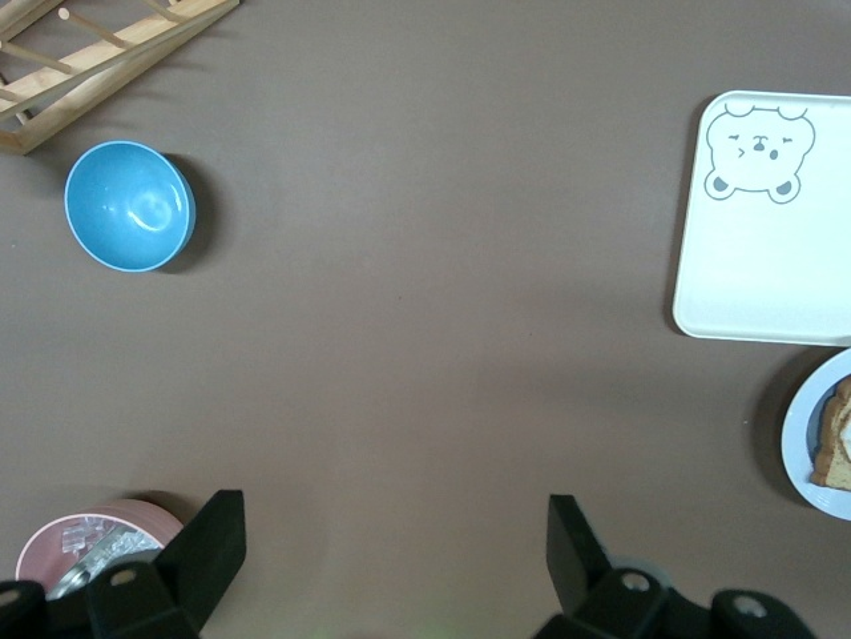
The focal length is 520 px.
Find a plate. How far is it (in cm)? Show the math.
Pixel: (763, 272)
Edges: (761, 340), (774, 94)
Apparent span = √((774 − 761)² + (340 − 94)²) = 246 px
Actual span ≈ 26.8 cm
Distance from the camera = focal length × actual span ÷ apparent span = 520 × 26.8 ÷ 246 = 56.7 cm
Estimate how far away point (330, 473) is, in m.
0.641
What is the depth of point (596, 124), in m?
0.559
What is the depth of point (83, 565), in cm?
63.0
